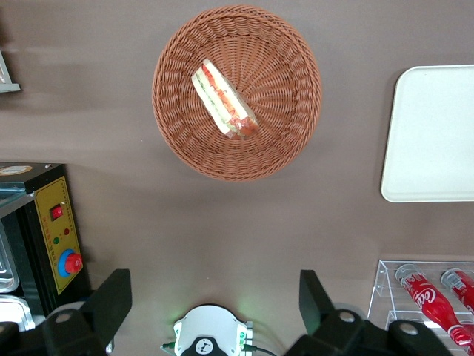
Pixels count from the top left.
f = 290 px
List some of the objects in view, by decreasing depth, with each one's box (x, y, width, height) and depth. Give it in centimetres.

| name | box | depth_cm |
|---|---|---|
| clear plastic bin | [368, 260, 106, 96] | 69.9 |
| white tray | [381, 65, 93, 137] | 57.3 |
| red soda bottle | [395, 264, 78, 82] | 54.8 |
| brown wicker basket | [152, 6, 169, 175] | 51.1 |
| wrapped sandwich | [192, 59, 66, 79] | 44.0 |

